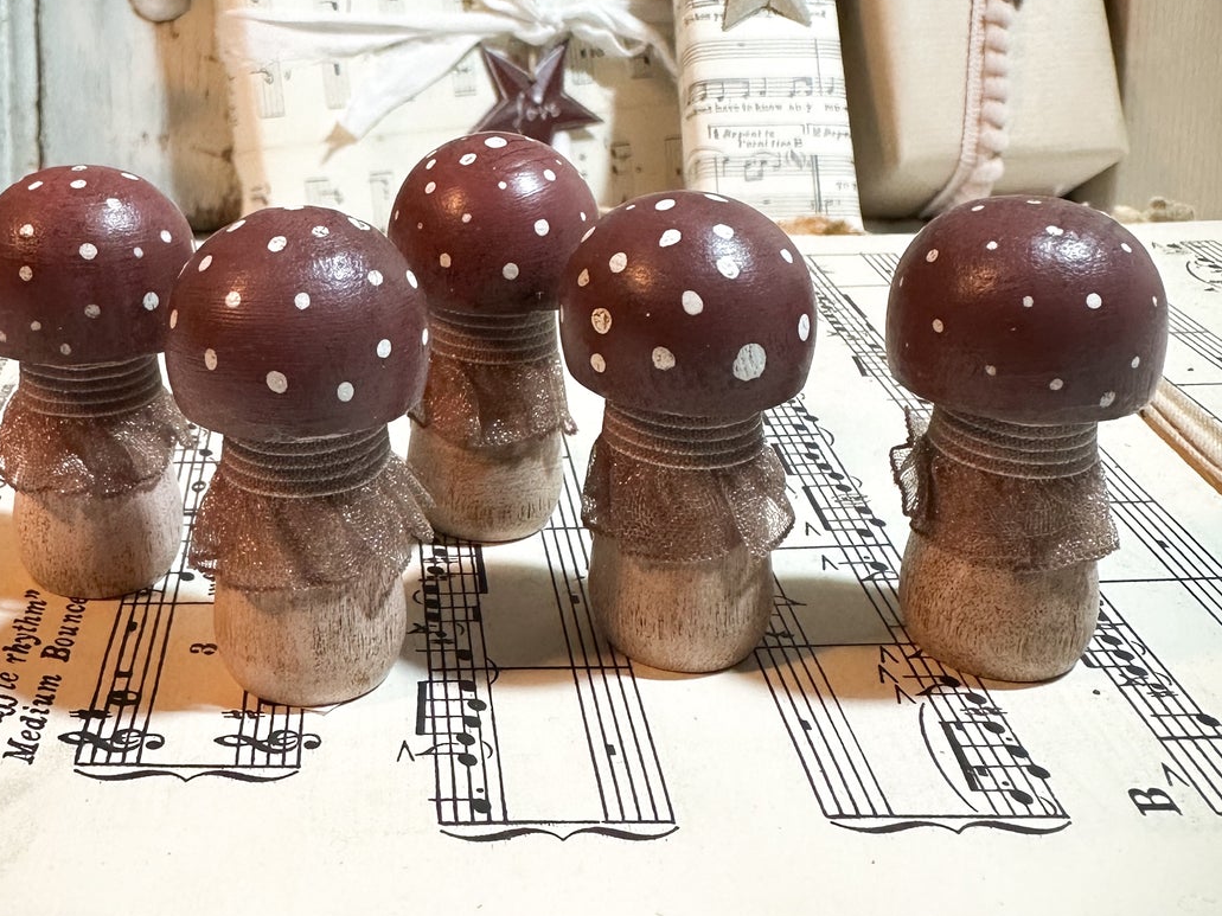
Q1. So how far away from us is the wooden toadstool figurine seen at x=302, y=444 in this picture?
A1. 0.289 metres

Q2. So how far away from us is pixel x=294, y=65 in this picture?
A2. 0.472 metres

Q3. So how far away from us is the red mushroom cap seen at x=1029, y=314 in this picture?
A3. 0.287 metres

Q4. So how far away from us is the white ribbon bow seen at x=448, y=29 in this picture?
A4. 0.480 metres

Q5. So how far away from us is pixel x=569, y=59 in this picture?
A5. 0.491 metres

Q6. So how far away from us is pixel x=490, y=281 in this picture?
A6. 0.331 metres

